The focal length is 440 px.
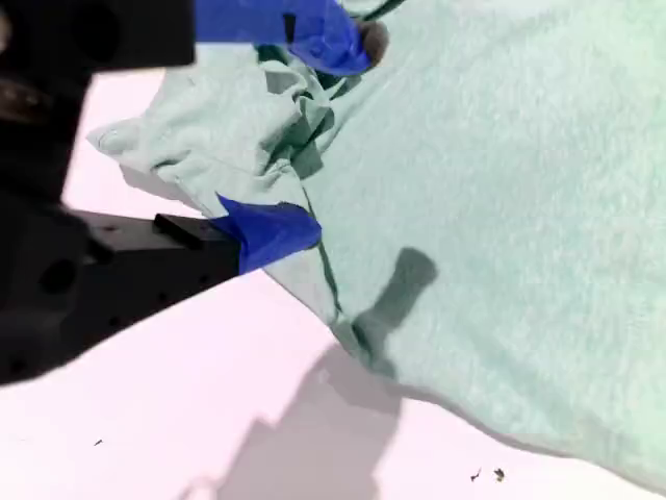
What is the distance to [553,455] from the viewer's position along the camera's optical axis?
0.13m

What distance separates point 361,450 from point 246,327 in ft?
0.23

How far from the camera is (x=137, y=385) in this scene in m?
0.20

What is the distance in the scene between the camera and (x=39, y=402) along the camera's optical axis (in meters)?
0.23

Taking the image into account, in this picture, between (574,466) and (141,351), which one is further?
(141,351)

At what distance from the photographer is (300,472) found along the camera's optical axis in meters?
0.15

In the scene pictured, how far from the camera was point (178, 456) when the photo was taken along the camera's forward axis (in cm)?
17.9

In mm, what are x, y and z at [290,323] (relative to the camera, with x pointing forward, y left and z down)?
(177, 26, 36)

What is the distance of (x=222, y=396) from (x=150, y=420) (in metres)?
0.04

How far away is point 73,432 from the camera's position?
208mm

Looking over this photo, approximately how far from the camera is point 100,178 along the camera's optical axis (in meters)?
0.27

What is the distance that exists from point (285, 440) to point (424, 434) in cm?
5.2

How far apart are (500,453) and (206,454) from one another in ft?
0.36

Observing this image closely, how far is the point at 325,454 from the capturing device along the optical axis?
154mm

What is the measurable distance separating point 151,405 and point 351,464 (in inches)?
3.80

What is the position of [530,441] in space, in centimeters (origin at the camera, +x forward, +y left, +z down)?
(12.6, -4.8, 6.1)

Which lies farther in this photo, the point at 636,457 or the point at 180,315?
the point at 180,315

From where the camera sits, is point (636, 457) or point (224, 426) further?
point (224, 426)

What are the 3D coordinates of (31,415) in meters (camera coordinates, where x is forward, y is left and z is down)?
(0.224, 0.158, 0.093)

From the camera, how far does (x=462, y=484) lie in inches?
5.22
